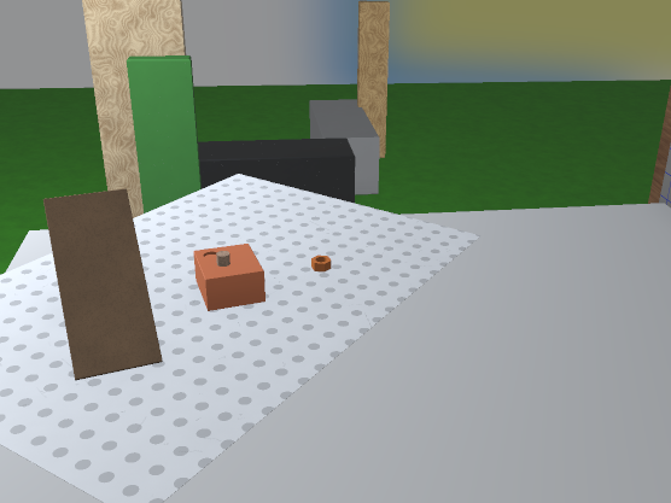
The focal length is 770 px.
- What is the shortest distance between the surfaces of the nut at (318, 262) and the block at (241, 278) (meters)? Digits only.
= 0.065
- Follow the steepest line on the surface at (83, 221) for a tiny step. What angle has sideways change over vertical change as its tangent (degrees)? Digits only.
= 45
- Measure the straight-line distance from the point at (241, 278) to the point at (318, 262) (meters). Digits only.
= 0.104
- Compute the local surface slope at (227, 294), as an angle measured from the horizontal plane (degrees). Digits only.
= 90
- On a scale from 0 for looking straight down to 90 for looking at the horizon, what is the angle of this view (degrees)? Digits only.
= 64
